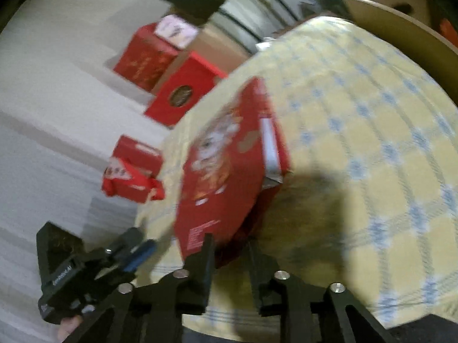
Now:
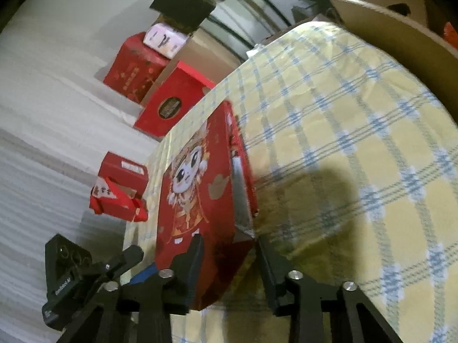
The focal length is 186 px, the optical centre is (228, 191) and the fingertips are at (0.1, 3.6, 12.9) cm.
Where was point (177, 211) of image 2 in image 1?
[201, 176]
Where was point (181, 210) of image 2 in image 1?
[206, 174]
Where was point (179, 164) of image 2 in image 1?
[206, 134]
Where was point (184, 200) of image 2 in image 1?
[210, 163]
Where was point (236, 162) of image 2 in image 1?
[267, 122]
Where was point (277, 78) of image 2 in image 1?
[298, 62]
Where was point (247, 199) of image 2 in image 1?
[277, 150]
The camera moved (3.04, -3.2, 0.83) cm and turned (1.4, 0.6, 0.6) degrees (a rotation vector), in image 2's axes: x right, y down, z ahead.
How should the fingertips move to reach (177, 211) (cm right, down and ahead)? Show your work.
Match in image 1: (201, 176)
Lens distortion: small
Corrected for the turn = (201, 176) rotated by (-1.4, -0.6, -0.6) degrees = (199, 181)
Parallax in y = 181 - 211 = -30 px
Pixels from centre = 181 - 191 = -10 px
Depth = (focal length × move down - pixels from centre × move ahead) / parallax = (186 × (-3.2) - (-10) × 0.83) / (-30) = (-595.2 - (-8.3)) / (-30) = -586.9 / (-30) = 19.6 cm
Right of the camera ≈ -5.6 cm
Down from the camera ≈ 2.3 cm
From the fingertips = (right, down, depth) - fingertips = (-5.6, 2.3, 19.6) - (0.1, 3.6, 12.9) = (-5.7, -1.3, 6.7) cm
If I closed now, would that point be between the fingertips? no
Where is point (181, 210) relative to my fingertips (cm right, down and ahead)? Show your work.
Match in image 1: (206, 174)
Lens distortion: small
Corrected for the turn = (206, 174) rotated by (-1.4, -0.6, -0.6) degrees = (204, 179)
Parallax in y = 179 - 210 = -31 px
Pixels from centre = 179 - 191 = -12 px
Depth = (focal length × move down - pixels from centre × move ahead) / parallax = (186 × (-3.2) - (-12) × 0.83) / (-31) = (-595.2 - (-9.96)) / (-31) = -585.24 / (-31) = 18.9 cm
Right of the camera ≈ -5.0 cm
Down from the camera ≈ 2.1 cm
From the fingertips = (right, down, depth) - fingertips = (-5.0, 2.1, 18.9) - (0.1, 3.6, 12.9) = (-5.1, -1.5, 6.0) cm
If I closed now, would that point be between the fingertips? no
